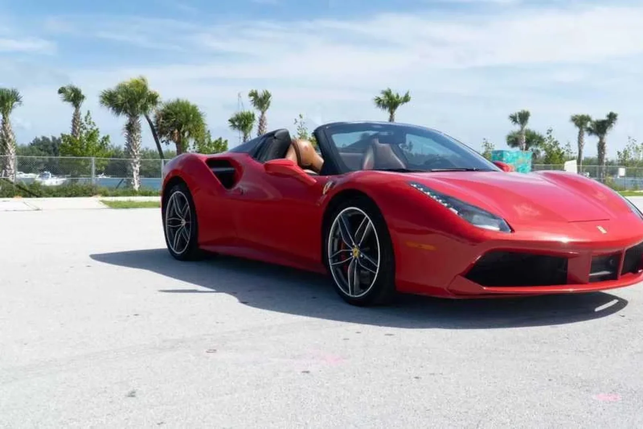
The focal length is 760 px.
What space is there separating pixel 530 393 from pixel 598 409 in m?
0.27

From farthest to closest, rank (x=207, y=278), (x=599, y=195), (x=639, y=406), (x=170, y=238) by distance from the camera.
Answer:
(x=170, y=238)
(x=207, y=278)
(x=599, y=195)
(x=639, y=406)

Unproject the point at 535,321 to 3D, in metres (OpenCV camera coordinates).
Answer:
(1.20, 0.60, 4.25)

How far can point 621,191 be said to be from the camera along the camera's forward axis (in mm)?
36406

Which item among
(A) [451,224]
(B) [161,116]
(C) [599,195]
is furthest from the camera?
(B) [161,116]

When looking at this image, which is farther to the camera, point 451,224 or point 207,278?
point 207,278

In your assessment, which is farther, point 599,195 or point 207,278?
point 207,278

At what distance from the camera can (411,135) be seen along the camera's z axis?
5.64 metres

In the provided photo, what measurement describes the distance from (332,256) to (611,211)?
1740mm

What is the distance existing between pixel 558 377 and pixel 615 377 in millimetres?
241

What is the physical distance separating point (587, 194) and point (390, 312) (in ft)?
4.96

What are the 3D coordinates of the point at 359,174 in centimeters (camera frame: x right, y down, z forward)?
(24, -25, 475)

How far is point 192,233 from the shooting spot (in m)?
6.72

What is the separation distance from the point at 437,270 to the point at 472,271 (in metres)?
0.19

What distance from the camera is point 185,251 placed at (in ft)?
22.4

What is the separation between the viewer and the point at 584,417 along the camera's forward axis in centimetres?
269

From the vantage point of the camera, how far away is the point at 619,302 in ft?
16.1

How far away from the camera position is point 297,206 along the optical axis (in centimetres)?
519

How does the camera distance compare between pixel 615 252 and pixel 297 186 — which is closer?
pixel 615 252

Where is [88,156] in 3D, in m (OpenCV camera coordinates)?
(-12.46, -3.11, 40.56)

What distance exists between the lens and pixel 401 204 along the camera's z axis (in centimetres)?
434

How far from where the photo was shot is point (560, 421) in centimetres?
264

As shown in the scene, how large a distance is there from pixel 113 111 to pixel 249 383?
1351 inches
